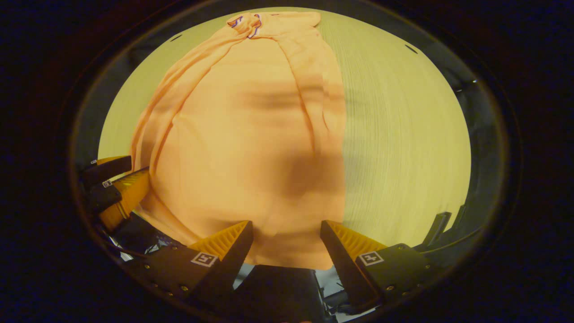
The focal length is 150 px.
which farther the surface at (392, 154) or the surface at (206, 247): the surface at (392, 154)
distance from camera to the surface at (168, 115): 129 mm
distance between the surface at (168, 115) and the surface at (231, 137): 102 mm
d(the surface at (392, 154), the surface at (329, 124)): 88 mm
